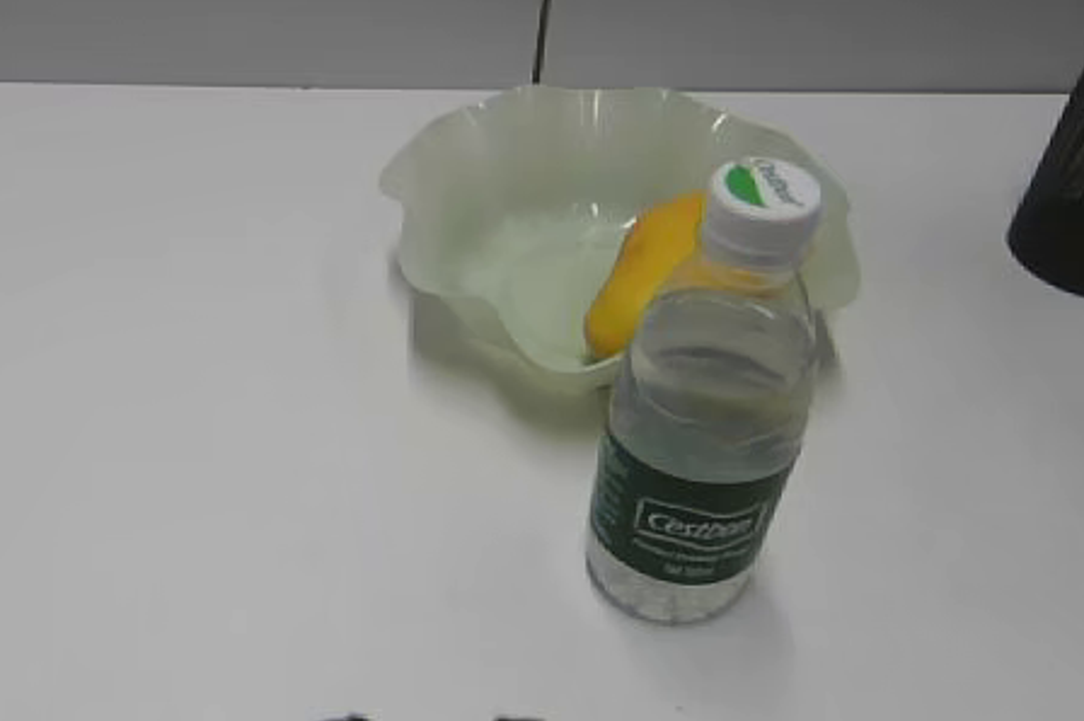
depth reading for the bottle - 35.7 centimetres
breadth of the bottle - 5.8 centimetres
